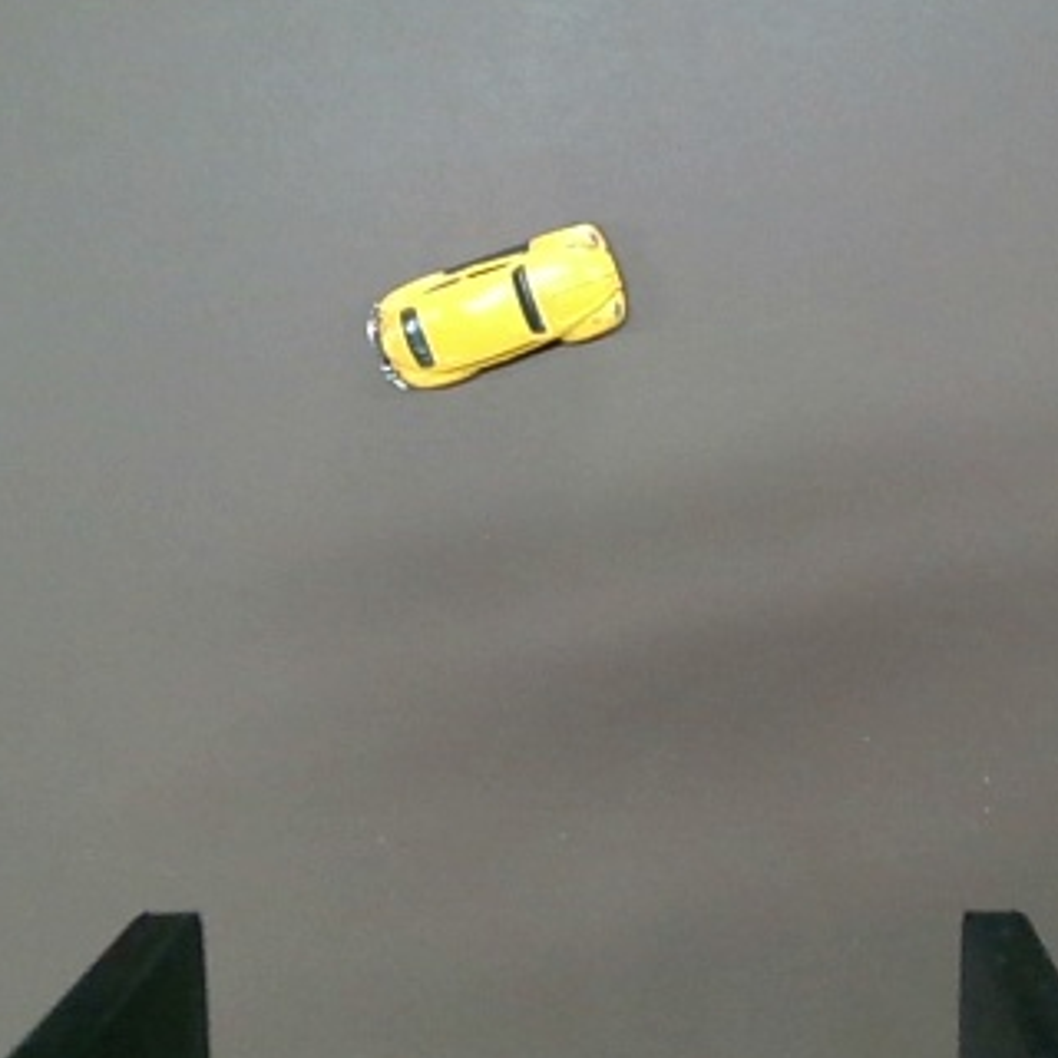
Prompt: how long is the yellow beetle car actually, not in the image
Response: Approximately 10.8 cm

